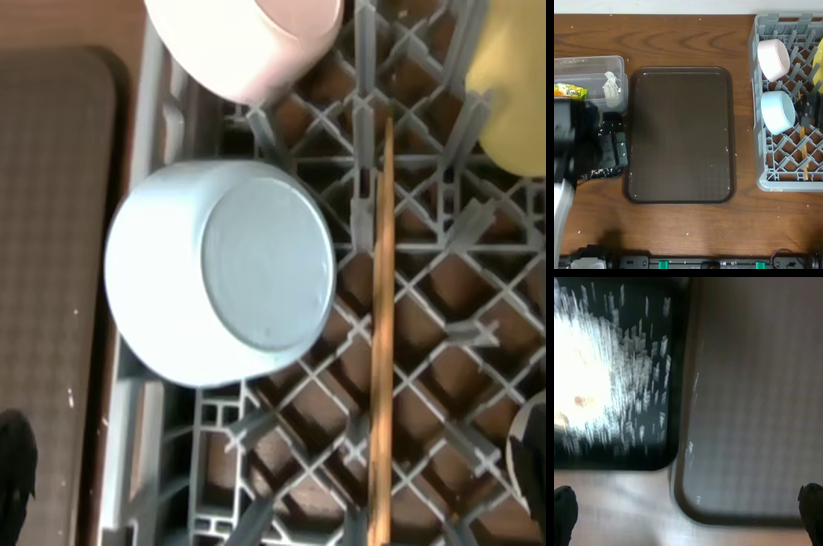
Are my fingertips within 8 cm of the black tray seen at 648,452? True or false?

False.

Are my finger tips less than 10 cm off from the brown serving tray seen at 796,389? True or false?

False.

